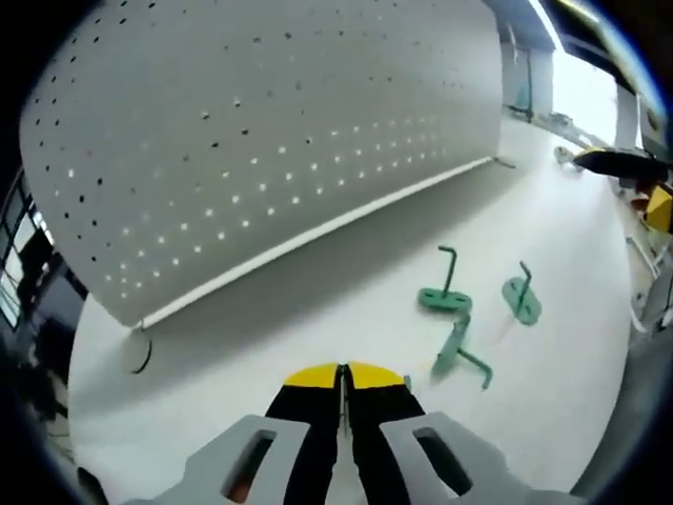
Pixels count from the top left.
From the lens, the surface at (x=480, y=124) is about 290 mm away.
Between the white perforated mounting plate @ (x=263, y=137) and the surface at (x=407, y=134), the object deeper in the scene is the surface at (x=407, y=134).
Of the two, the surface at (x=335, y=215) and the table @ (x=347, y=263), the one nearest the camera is the table @ (x=347, y=263).
